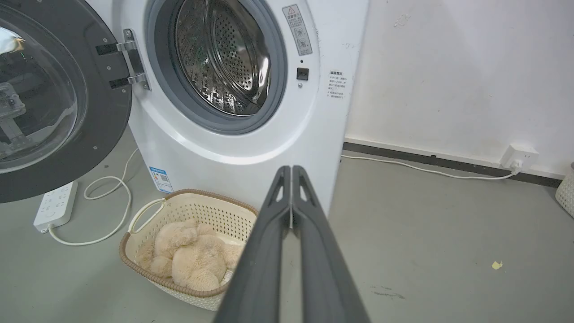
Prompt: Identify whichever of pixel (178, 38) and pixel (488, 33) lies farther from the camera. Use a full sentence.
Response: Measured from the camera, the farther of pixel (178, 38) and pixel (488, 33) is pixel (488, 33).

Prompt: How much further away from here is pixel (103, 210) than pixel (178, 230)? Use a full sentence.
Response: The range offset of pixel (103, 210) beyond pixel (178, 230) is 0.228 meters.

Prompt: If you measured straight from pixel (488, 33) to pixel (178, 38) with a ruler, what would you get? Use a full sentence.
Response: Pixel (178, 38) lies at a distance from pixel (488, 33) of about 0.938 meters.

